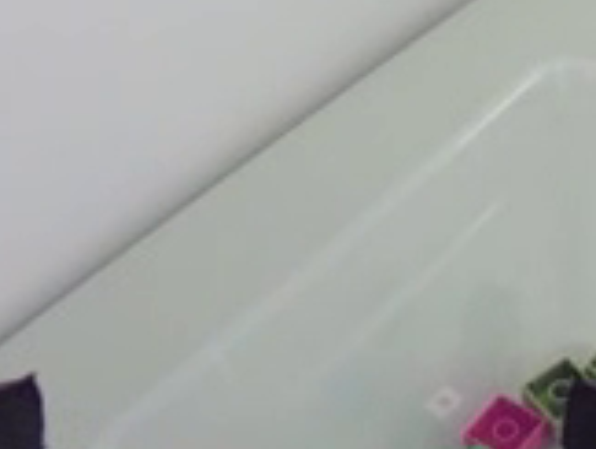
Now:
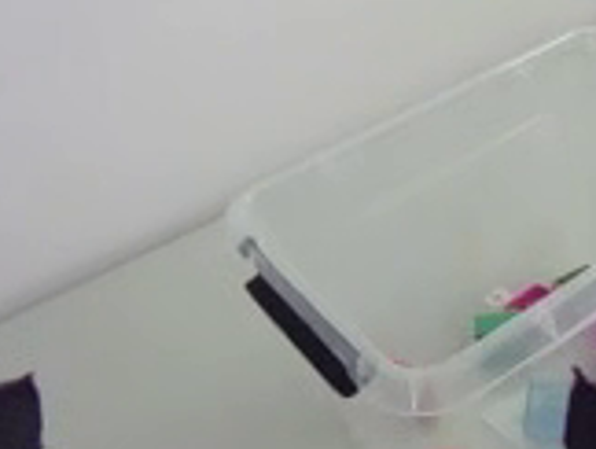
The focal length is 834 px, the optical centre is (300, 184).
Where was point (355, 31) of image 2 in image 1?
[202, 33]
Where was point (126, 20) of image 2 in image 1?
out of view
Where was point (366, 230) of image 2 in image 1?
[284, 423]
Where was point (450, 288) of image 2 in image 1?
[399, 440]
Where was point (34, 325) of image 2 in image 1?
out of view
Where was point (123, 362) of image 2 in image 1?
out of view
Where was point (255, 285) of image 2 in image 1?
out of view
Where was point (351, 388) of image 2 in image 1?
out of view
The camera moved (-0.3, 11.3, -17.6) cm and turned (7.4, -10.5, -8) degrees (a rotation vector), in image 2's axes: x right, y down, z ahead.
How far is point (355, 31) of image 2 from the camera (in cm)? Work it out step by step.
Same point in image 1: (202, 33)
Lens distortion: small
Corrected for the turn = (202, 33) rotated by (-7.4, 10.5, 8) degrees = (370, 141)
Parallax in y = 141 - 31 = 110 px
Pixels from centre = 141 - 184 = -43 px
Depth = (focal length * move down - pixels from centre * move ahead) / parallax = (834 * 11.3 - (-43) * (-17.6)) / 110 = (9424.2 - 756.8) / 110 = 8667.4 / 110 = 78.8 cm
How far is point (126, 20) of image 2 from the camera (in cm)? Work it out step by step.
Same point in image 1: out of view, so can't triangulate
Estimated depth: about 68.1 cm
